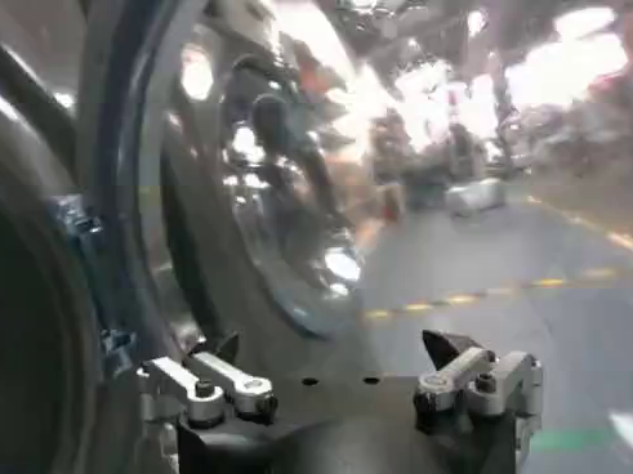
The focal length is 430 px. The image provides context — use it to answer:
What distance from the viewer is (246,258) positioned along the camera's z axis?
2.029 ft

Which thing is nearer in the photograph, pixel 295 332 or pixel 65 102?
pixel 65 102

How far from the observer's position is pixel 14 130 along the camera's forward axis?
1.033ft

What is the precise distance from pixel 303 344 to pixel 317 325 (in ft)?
0.190

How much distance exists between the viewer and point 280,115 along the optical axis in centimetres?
87.2

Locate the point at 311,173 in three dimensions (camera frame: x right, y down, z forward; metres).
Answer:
(-0.013, -0.158, 1.059)

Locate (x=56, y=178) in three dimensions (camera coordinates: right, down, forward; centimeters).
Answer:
(-20.8, -4.7, 33.5)

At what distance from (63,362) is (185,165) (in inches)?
11.21

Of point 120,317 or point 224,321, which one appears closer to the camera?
point 120,317

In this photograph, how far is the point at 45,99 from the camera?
1.087ft

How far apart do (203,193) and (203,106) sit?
0.430ft

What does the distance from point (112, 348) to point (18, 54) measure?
0.804 feet

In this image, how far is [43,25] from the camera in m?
0.354

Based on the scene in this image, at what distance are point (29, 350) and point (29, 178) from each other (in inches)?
5.35

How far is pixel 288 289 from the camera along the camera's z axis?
0.711 m

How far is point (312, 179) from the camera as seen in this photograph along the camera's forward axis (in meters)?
1.055

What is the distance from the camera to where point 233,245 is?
59.7 cm

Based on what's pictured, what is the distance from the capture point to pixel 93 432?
0.345 metres

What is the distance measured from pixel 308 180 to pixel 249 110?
340 mm

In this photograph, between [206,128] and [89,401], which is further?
[206,128]

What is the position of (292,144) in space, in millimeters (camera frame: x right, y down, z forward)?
(-56, -209, 964)
